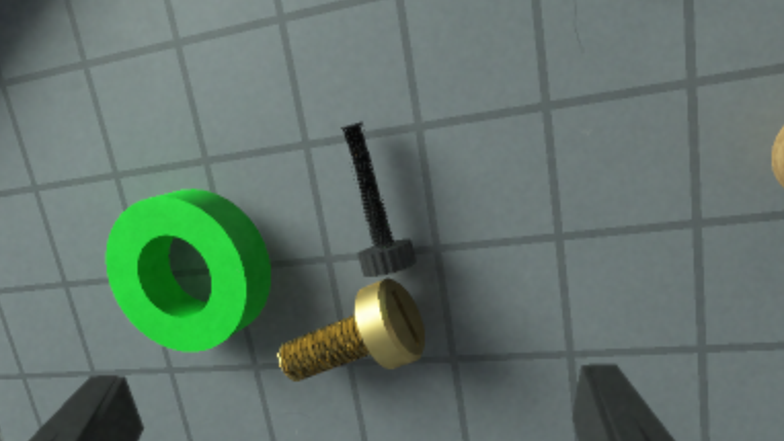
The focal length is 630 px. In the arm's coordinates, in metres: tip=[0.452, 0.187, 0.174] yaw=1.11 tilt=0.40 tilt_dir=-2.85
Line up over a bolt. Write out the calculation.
Bolt: at (384, 249)
Where the gripper would land: (482, 238)
Gap right in the image ≈ -0.030 m
Gap up in the image ≈ -0.002 m
Image right, in the arm's axes = (cos(yaw), sin(yaw)) = (cos(1.11), sin(1.11)) = (0.445, 0.896)
Image up, in the arm's axes = (-sin(yaw), cos(yaw)) = (-0.896, 0.445)
Move = gap right · image right + gap up · image up = -0.030 · (0.445, 0.896) + (-0.002) · (-0.896, 0.445) = (-0.012, -0.028) m
Target = tip + move = (0.452, 0.187) + (-0.012, -0.028) = (0.440, 0.159) m
Length of the move = √((-0.012)² + (-0.028)²) = 0.030 m
Lined up to begin with (within 0.02 m)? 0.030 ≥ 0.02, so no
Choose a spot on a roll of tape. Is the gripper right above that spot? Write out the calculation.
Roll of tape: at (161, 290)
Where the gripper would land: (482, 238)
Gap right in the image ≈ -0.125 m
Gap up in the image ≈ -0.024 m
Image right, in the arm's axes = (cos(yaw), sin(yaw)) = (cos(1.11), sin(1.11)) = (0.445, 0.896)
Image up, in the arm's axes = (-sin(yaw), cos(yaw)) = (-0.896, 0.445)
Move = gap right · image right + gap up · image up = -0.125 · (0.445, 0.896) + (-0.024) · (-0.896, 0.445) = (-0.034, -0.123) m
Target = tip + move = (0.452, 0.187) + (-0.034, -0.123) = (0.418, 0.064) m
Length of the move = √((-0.034)² + (-0.123)²) = 0.128 m
Lined up (within 0.02 m)? 0.128 ≥ 0.02, so no
